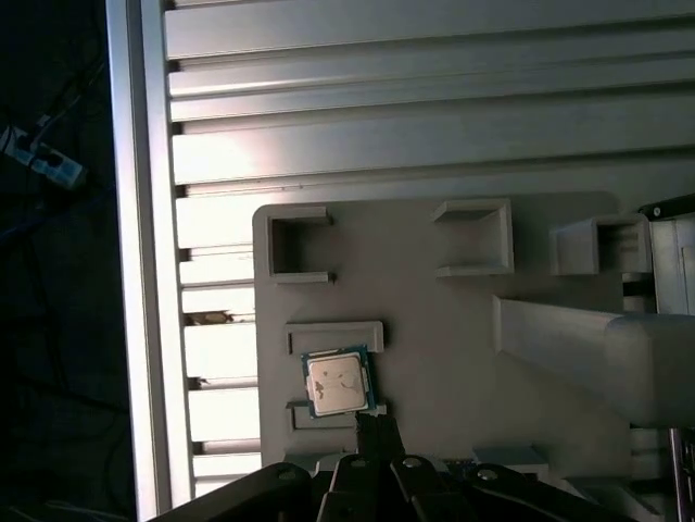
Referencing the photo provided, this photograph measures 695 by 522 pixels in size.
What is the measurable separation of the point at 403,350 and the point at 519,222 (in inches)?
4.05

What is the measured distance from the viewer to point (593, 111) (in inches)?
10.28

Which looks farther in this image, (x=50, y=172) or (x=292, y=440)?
(x=50, y=172)

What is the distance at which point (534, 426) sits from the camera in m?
0.253

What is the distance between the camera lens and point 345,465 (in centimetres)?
10.9

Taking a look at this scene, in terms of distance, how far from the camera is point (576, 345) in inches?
5.95

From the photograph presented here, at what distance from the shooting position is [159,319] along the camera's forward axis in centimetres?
26.9

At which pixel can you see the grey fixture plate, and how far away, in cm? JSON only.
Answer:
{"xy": [433, 315], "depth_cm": 25.5}

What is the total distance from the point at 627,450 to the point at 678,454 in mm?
24

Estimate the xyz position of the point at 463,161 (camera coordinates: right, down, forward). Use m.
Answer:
(0.071, -0.065, 0.263)

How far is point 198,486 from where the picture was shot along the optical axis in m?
0.265

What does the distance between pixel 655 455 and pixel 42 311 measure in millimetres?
1296

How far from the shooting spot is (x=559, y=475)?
252 millimetres

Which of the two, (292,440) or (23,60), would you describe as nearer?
(292,440)

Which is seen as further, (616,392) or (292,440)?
(292,440)

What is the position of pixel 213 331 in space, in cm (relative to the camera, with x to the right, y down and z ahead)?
(-8.3, 4.0, 26.5)

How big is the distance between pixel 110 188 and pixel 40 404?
1.938 ft

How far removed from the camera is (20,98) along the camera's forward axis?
112.4 cm
